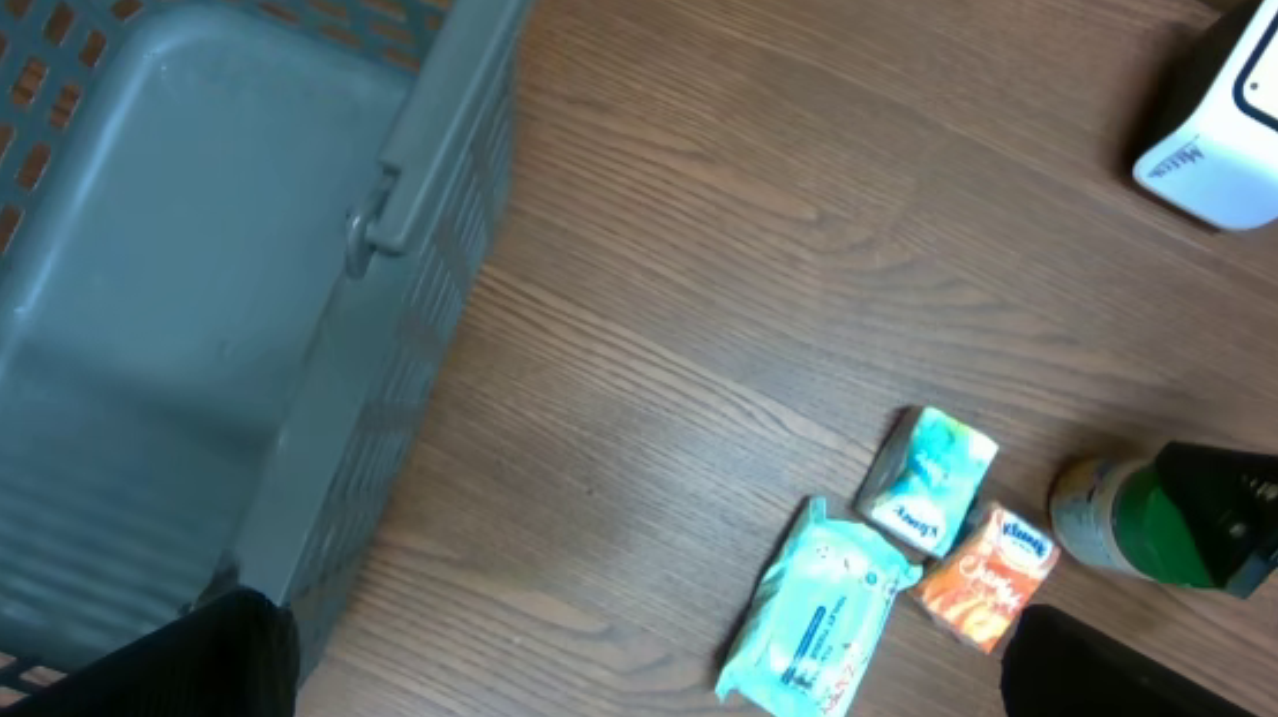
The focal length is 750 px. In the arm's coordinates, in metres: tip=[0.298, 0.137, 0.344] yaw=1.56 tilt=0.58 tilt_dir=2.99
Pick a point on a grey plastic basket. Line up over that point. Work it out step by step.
Grey plastic basket: at (208, 127)
Going straight down, the gripper lands at: (589, 500)
Offset right in the image ≈ -0.221 m
Offset up in the image ≈ 0.210 m
Image right, in the arm's axes = (cos(yaw), sin(yaw)) = (cos(1.56), sin(1.56)) = (0.011, 1.000)
Image up, in the arm's axes = (-sin(yaw), cos(yaw)) = (-1.000, 0.011)
Move = offset right × image right + offset up × image up = -0.221 × (0.011, 1.000) + 0.210 × (-1.000, 0.011) = (-0.212, -0.219) m
New position = tip + move = (0.298, 0.137) + (-0.212, -0.219) = (0.086, -0.082) m
Length of the move = √((-0.212)² + (-0.219)²) = 0.305 m
Already lined up (within 0.02 m)? 0.305 ≥ 0.02, so no
